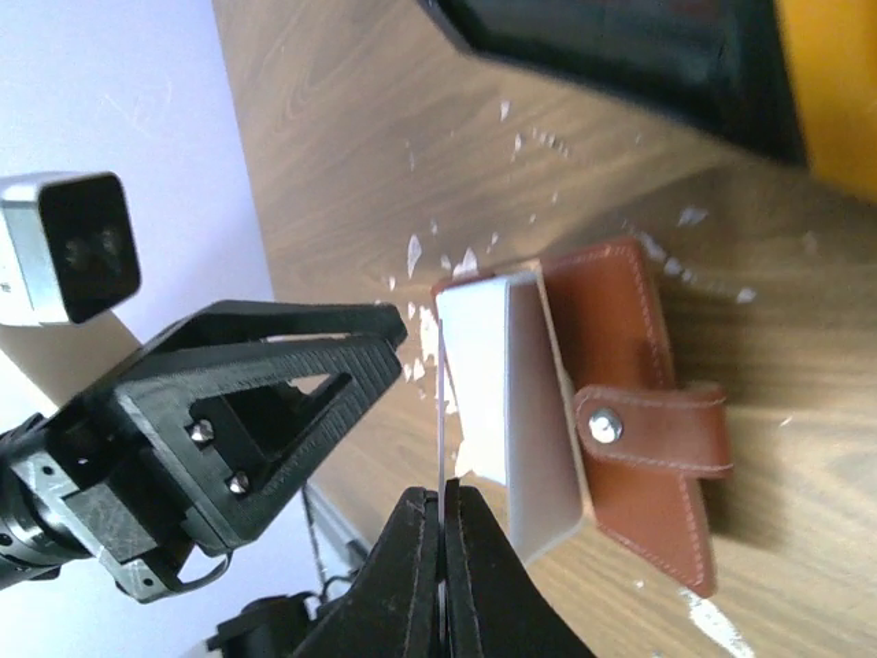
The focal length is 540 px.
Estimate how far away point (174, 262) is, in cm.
66.1
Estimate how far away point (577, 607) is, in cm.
24.0
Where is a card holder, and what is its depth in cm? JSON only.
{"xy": [650, 435], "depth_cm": 13.3}
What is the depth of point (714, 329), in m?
0.151
